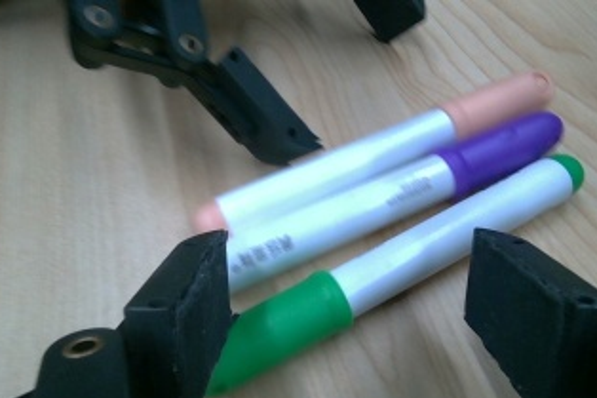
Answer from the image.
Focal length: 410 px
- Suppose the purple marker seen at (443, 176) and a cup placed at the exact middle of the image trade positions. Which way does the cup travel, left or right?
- right
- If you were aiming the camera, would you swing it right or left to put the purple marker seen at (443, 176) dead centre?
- right
